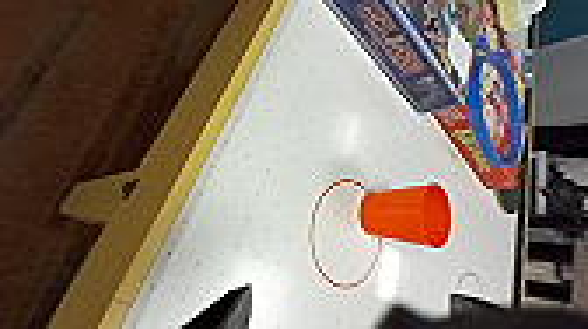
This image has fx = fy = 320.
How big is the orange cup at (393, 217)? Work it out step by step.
Physical span ~ 10.2 cm
Opposite edges: (362, 217), (449, 217)
Span in pixels = 449 - 362 = 87 px
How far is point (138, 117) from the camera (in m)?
0.947
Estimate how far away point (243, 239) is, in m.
0.285
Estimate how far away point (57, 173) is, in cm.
81.7
